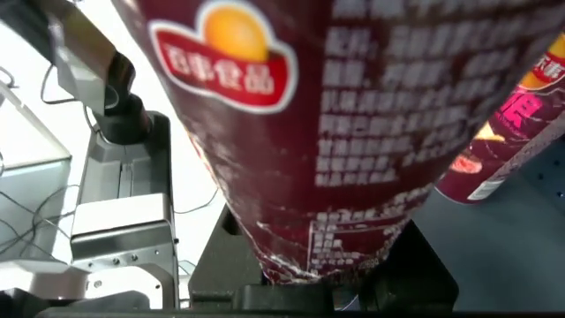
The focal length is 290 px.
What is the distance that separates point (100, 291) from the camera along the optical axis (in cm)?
39.2

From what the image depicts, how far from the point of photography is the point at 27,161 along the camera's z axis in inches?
58.62

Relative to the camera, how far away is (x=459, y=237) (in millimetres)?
284

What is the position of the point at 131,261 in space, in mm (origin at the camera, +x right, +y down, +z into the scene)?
(-229, 156, 439)

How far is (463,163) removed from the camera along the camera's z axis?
28.0 centimetres

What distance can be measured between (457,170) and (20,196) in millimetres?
1808

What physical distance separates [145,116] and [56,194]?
137.1 centimetres

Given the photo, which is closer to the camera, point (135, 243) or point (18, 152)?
point (135, 243)

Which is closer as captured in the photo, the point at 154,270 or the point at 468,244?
the point at 468,244

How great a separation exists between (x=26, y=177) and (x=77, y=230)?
139.9 centimetres

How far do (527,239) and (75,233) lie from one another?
56.8 centimetres

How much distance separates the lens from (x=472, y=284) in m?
0.26

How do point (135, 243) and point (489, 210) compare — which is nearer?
point (489, 210)

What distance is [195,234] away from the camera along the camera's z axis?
1.20 metres

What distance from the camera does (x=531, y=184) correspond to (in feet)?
1.07

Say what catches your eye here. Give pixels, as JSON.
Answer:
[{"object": "held can", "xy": [353, 132]}]

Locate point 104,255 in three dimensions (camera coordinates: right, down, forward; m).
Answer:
(-0.270, 0.147, 0.437)

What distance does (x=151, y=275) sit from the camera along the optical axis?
41.5 cm
